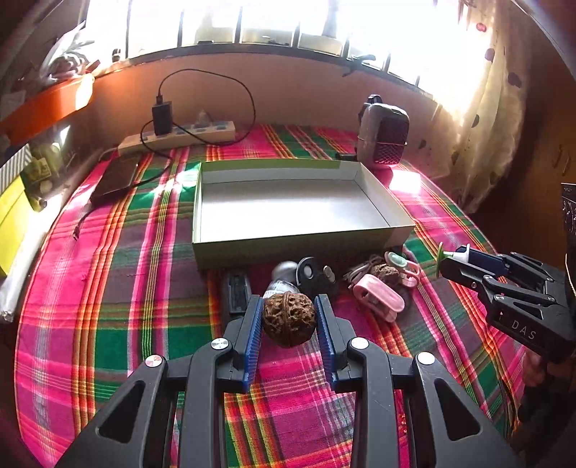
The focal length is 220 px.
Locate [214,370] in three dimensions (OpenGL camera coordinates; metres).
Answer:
(-0.024, -0.041, -0.062)

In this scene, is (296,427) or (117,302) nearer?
(296,427)

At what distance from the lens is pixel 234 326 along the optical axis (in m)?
0.089

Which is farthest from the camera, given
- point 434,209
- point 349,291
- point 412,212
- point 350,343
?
point 434,209

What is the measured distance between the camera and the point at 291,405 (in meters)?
0.127

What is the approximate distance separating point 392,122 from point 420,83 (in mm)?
425

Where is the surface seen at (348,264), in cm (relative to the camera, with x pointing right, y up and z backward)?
(6.3, -2.1, -22.3)

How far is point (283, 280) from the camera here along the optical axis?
0.579 ft

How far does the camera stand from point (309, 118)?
0.533 m

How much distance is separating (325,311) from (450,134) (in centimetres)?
82.6

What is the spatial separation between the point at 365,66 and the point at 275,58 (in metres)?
0.249

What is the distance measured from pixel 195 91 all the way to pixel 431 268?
586 millimetres

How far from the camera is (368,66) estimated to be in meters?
0.434

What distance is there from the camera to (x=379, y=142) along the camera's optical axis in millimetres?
349

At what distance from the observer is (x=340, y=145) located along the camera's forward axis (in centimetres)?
47.4

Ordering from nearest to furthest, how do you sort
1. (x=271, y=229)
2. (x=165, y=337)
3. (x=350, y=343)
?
(x=350, y=343)
(x=165, y=337)
(x=271, y=229)

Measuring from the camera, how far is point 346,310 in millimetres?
186

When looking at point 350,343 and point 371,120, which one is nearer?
point 350,343

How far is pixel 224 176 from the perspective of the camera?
283mm

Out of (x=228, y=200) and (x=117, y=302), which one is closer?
(x=117, y=302)

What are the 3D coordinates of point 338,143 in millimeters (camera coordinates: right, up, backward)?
(119, 239, -480)

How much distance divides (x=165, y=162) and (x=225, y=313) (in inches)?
12.42

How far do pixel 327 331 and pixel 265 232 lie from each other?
0.165 m
